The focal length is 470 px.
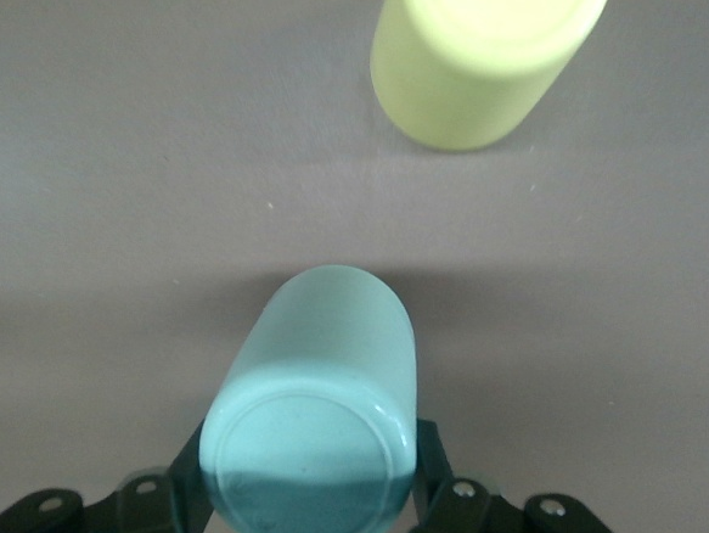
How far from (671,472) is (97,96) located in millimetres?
316

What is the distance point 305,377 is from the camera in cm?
11.3

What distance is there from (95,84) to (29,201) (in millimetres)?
63

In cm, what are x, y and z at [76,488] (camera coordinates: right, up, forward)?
(-14.2, -11.3, 23.5)

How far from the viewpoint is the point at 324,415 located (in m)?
0.113

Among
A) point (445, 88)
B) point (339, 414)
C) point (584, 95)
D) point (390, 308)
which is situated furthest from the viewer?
point (584, 95)

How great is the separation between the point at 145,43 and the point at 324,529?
208 mm

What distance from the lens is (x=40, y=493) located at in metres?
0.108

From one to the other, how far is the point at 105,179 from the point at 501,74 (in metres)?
0.179

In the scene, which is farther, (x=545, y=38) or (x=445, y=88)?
(x=445, y=88)

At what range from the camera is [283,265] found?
0.710 ft

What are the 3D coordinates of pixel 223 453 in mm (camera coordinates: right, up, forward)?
(-33, -47, 116)

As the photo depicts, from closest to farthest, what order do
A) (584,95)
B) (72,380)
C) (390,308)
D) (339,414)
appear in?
(339,414) < (390,308) < (584,95) < (72,380)

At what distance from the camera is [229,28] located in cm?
20.7

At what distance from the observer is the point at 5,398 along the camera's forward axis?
23.2cm

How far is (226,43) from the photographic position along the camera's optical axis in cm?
20.7

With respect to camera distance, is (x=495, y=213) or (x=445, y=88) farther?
(x=495, y=213)

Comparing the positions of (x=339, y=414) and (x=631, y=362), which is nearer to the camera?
(x=339, y=414)

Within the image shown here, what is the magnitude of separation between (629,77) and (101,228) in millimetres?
244

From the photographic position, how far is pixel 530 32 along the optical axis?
0.123m

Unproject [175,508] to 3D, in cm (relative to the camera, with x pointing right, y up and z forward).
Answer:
(-4.3, -5.8, 11.1)

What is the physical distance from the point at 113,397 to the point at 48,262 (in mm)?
72

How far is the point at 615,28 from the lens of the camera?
0.648 ft
